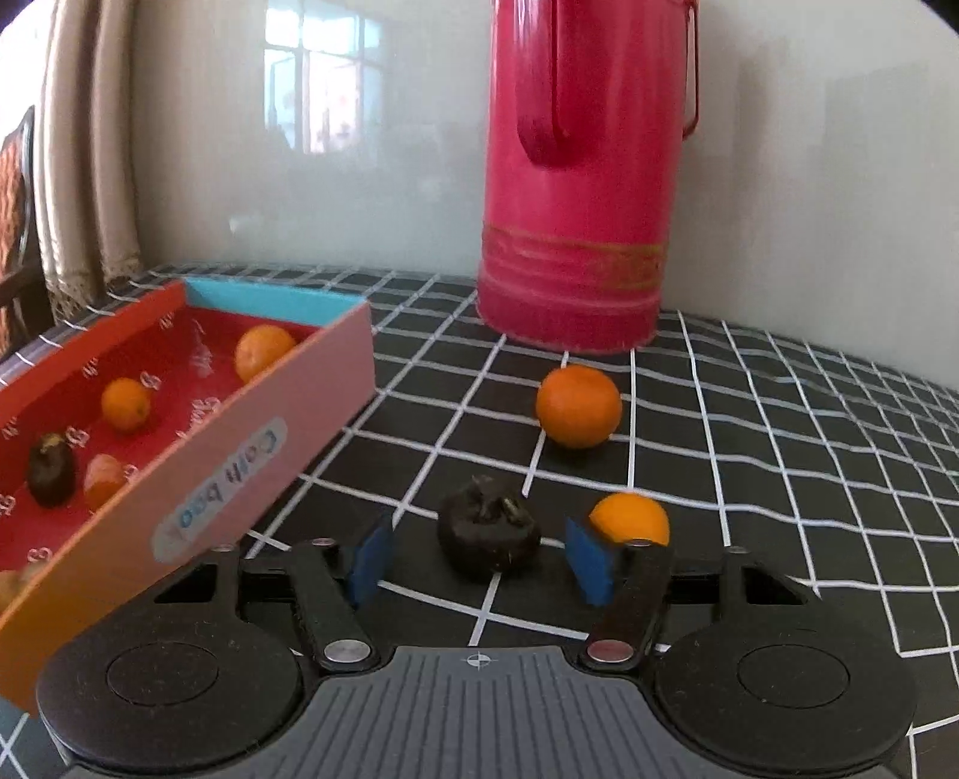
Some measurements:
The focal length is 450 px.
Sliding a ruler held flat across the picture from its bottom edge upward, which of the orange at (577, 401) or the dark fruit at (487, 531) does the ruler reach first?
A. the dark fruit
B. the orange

A. the dark fruit

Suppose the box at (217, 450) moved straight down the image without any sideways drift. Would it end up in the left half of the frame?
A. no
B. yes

B. yes

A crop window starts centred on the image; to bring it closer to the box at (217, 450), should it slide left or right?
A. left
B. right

A. left

